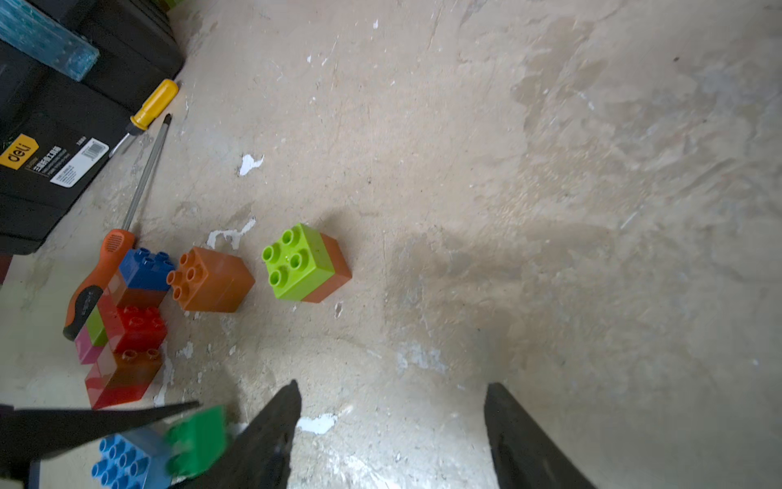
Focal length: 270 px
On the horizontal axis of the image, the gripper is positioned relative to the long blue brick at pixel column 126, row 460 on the right.
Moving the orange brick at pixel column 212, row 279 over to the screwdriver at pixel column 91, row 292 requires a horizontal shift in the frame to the left.
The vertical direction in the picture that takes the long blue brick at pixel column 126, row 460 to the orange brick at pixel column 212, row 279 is up.
